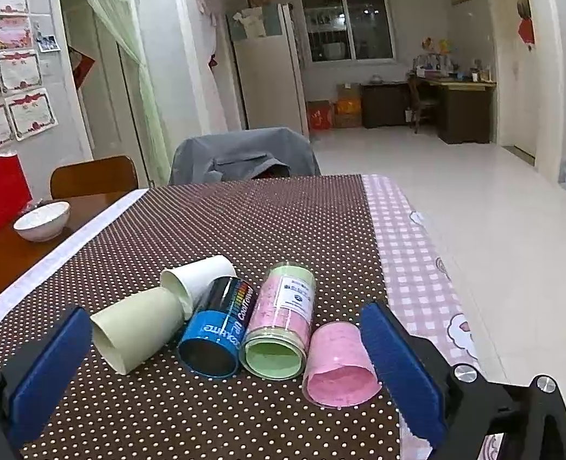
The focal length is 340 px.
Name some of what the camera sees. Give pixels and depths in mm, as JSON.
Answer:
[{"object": "white cup", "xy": [198, 276], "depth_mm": 416}, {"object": "green cup", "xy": [137, 331], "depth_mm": 327}]

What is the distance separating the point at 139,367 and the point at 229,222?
0.38 meters

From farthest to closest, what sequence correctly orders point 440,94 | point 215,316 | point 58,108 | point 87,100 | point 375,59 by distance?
point 375,59 → point 440,94 → point 87,100 → point 58,108 → point 215,316

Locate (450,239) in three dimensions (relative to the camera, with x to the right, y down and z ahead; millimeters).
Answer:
(1019, 66, 1850)

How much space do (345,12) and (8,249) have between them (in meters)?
5.15

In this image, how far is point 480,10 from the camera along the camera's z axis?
2.83 m

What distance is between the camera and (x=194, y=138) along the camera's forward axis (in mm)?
1143

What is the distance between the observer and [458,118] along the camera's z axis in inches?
133.49

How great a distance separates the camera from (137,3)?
6.440ft

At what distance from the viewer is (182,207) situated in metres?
0.79

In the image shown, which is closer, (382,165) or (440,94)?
(382,165)

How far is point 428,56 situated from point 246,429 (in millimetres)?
5398

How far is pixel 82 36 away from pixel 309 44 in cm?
353.6

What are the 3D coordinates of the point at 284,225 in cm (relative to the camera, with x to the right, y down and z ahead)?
(0.3, -0.9, 64.5)

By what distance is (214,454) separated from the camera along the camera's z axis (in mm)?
250

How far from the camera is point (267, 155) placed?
110.1 cm

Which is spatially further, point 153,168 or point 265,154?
point 153,168

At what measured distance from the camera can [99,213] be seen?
0.81 m
